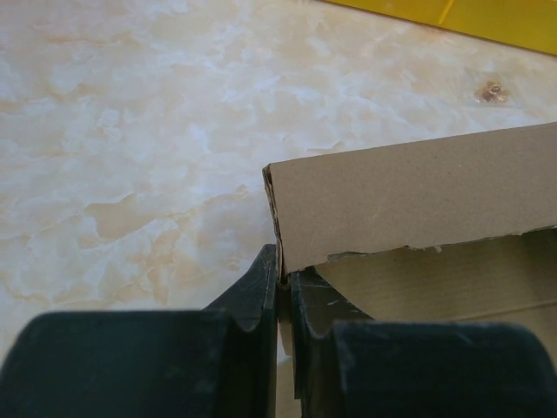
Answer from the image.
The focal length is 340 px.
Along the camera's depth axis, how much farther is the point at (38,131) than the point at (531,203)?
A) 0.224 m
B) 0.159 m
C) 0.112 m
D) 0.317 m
C
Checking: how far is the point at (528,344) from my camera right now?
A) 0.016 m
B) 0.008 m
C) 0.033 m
C
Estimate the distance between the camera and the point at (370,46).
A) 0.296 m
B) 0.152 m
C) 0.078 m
A
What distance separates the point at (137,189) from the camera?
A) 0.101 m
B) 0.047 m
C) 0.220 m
C
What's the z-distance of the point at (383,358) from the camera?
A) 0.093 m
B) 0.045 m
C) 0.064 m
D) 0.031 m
D
